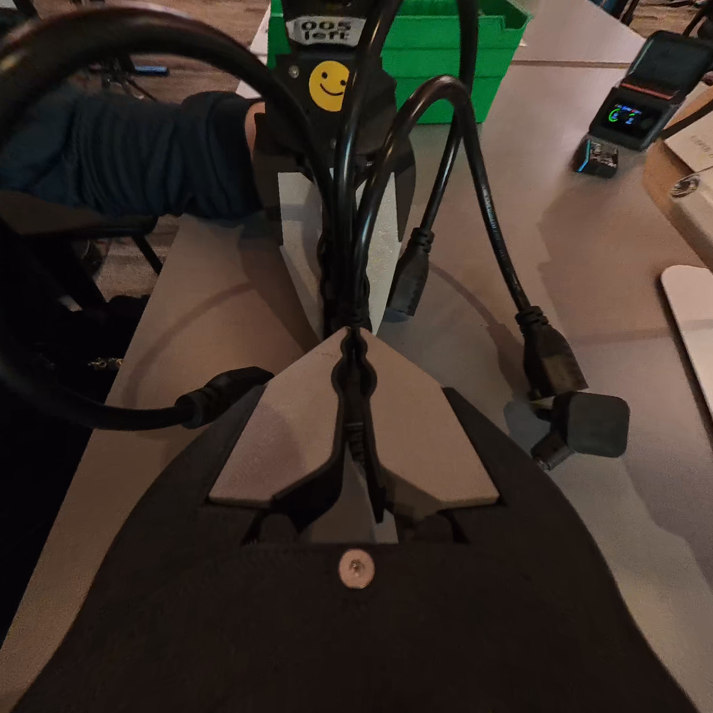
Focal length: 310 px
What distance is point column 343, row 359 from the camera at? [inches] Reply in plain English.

4.3in.

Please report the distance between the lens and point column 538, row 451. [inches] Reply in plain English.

Its depth is about 6.8in.

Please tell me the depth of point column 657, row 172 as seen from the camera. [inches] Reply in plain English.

8.6in, roughly.

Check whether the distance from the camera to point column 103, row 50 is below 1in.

no

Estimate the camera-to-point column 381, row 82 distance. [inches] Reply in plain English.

Depth: 6.9in.

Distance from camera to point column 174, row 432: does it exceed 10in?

no

